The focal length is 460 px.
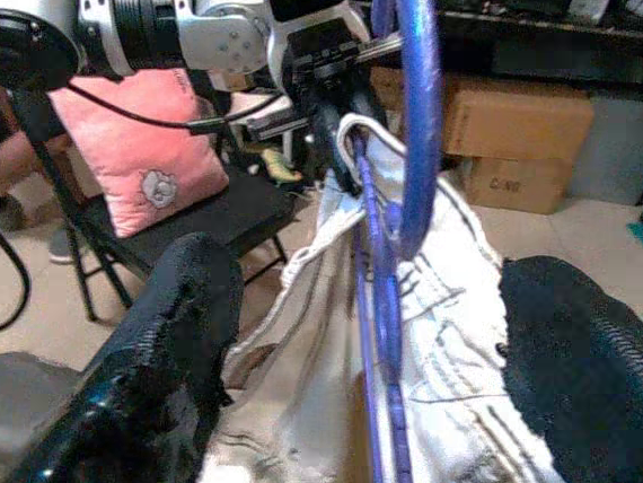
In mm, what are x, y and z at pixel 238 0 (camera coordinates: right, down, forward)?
(-57, -164, 303)

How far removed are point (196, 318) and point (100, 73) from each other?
0.336m

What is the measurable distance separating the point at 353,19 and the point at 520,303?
0.224m

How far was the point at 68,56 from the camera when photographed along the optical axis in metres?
0.306

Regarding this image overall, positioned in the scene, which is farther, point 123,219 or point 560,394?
point 123,219

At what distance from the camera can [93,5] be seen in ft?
1.006

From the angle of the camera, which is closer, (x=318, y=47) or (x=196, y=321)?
(x=196, y=321)

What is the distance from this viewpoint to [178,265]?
82mm

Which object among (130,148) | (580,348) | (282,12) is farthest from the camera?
(130,148)

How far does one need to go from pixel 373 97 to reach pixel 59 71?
220 mm

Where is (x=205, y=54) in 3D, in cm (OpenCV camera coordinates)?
(-8.6, -13.8, 33.1)

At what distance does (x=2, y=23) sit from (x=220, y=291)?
0.969ft

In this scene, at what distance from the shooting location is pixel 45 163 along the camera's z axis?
89.0 cm

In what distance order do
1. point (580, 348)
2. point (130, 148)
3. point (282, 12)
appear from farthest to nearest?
point (130, 148), point (282, 12), point (580, 348)

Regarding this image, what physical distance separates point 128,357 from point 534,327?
0.071 metres

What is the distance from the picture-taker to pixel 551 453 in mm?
90

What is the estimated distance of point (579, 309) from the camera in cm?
7.3

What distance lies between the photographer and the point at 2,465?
0.354 metres

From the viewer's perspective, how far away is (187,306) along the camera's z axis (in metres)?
0.071

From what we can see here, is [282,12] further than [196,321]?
Yes

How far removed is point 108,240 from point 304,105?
0.794 m

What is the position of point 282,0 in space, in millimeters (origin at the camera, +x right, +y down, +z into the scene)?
(-21, -131, 241)

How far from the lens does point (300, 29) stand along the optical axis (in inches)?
10.17
